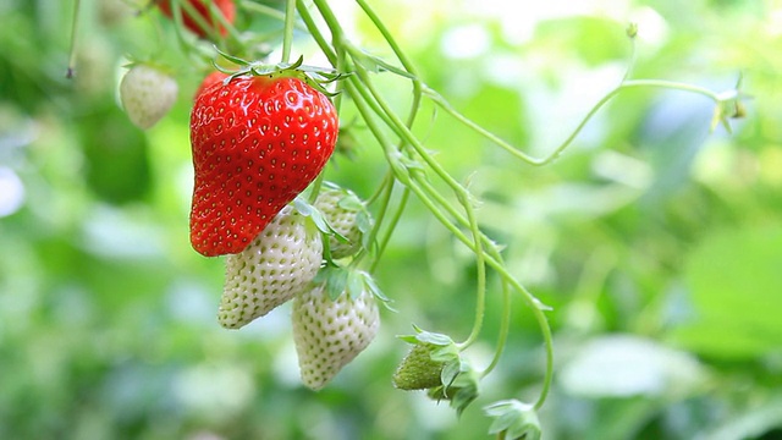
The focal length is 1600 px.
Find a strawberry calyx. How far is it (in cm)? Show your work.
Pixel: (284, 71)
Endpoints: (213, 62), (348, 75)
Apparent size = √((348 − 213)² + (75 − 62)²) = 136 px
True size ≈ 3.3 cm
Distance = focal length × true size ÷ apparent size = 1600 × 3.3 ÷ 136 = 38.8 cm
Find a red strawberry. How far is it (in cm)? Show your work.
Pixel: (254, 155)
Endpoints: (198, 251), (298, 72)
Apparent size = √((298 − 198)² + (251 − 72)²) = 205 px
True size ≈ 5.0 cm
Distance = focal length × true size ÷ apparent size = 1600 × 5.0 ÷ 205 = 39.0 cm
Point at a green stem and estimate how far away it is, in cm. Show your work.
Pixel: (466, 242)
Endpoints: (348, 86), (551, 379)
Apparent size = √((551 − 348)² + (379 − 86)²) = 356 px
True size ≈ 8.9 cm
Distance = focal length × true size ÷ apparent size = 1600 × 8.9 ÷ 356 = 40.0 cm
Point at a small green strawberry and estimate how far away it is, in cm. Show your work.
Pixel: (270, 269)
Endpoints: (220, 324), (312, 223)
Apparent size = √((312 − 220)² + (324 − 223)²) = 137 px
True size ≈ 3.5 cm
Distance = focal length × true size ÷ apparent size = 1600 × 3.5 ÷ 137 = 40.9 cm
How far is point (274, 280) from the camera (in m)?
0.40
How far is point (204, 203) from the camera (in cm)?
40.5
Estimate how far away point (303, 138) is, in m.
0.39
